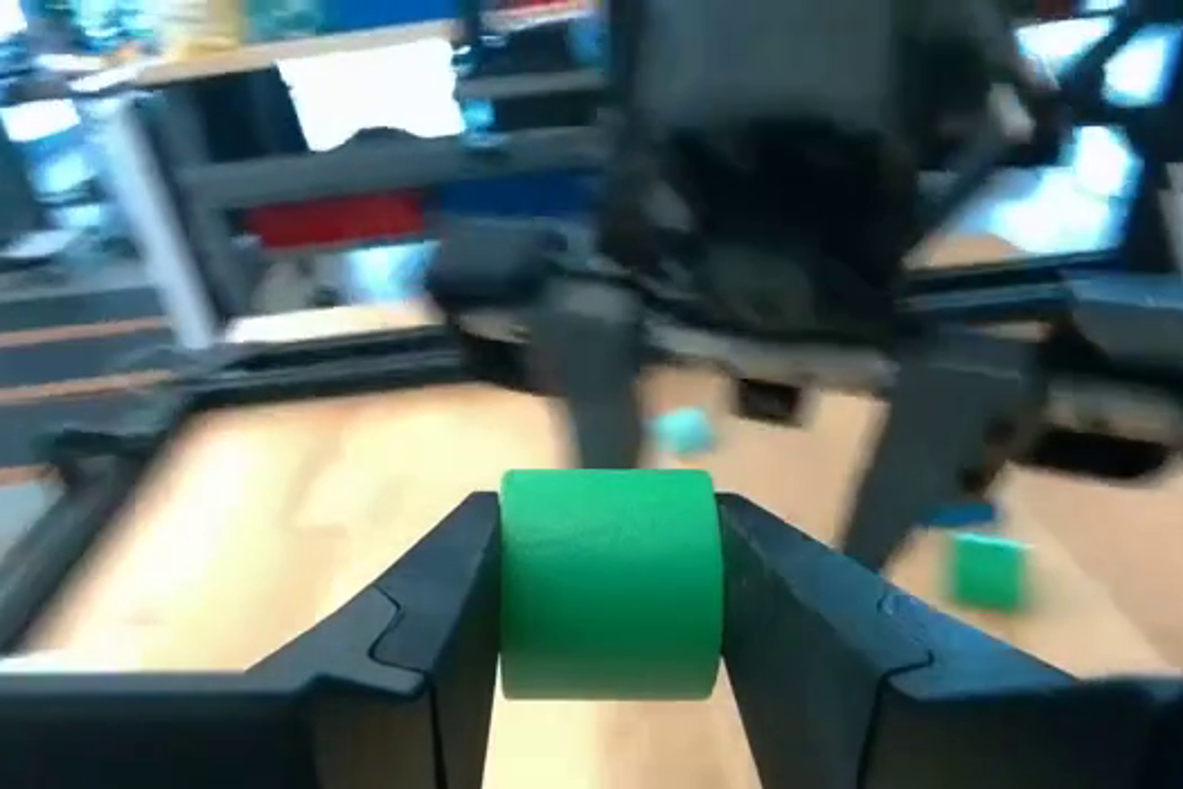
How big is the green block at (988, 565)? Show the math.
Physical size: about 3.2 cm
Opposite edges: (986, 606), (991, 537)
Apparent size = sqrt((991 - 986)^2 + (606 - 537)^2) = 69 px
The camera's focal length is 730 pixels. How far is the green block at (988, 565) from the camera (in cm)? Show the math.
Distance from the camera = focal length * physical size / apparent size = 730 * 3.2 / 69 = 33.9 cm
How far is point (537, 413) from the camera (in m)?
0.52
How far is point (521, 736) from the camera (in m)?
0.30
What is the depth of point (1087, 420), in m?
0.16
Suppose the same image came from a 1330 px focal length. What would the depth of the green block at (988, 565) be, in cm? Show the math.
Distance from the camera = focal length * physical size / apparent size = 1330 * 3.2 / 69 = 61.7 cm
